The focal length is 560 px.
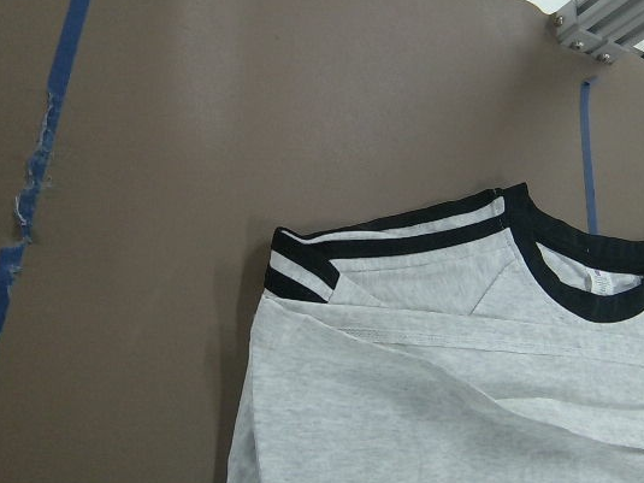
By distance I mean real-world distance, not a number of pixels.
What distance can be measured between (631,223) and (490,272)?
16.7 centimetres

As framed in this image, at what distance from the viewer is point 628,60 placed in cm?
52.6

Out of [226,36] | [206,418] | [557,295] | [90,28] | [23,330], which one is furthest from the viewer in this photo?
[557,295]

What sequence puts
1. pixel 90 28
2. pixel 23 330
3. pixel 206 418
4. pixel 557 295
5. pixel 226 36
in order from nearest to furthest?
1. pixel 23 330
2. pixel 206 418
3. pixel 90 28
4. pixel 226 36
5. pixel 557 295

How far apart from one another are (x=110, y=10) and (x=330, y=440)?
0.931 feet

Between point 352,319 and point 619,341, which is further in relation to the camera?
point 619,341

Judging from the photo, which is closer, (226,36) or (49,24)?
(49,24)

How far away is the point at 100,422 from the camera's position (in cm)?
27.7

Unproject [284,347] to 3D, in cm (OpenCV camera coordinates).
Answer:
(-2.1, 6.0, 31.7)

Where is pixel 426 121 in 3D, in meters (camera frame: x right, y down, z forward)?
(0.077, -0.088, 0.409)

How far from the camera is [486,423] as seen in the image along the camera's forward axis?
0.36m

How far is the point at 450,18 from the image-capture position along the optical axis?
446 millimetres

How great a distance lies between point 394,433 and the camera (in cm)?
33.3

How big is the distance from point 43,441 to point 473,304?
0.27m

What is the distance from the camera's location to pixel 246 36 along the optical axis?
14.43 inches

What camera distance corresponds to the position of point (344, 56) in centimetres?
39.5

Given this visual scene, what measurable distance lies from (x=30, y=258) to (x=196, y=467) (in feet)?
0.45

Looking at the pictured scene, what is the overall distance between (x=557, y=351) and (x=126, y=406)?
0.942ft

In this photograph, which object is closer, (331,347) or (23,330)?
(23,330)

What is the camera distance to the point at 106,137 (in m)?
0.31

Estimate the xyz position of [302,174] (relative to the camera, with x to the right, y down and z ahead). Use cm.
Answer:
(-1.2, -4.3, 35.8)

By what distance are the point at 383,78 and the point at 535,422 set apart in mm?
259

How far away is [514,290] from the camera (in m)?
0.39
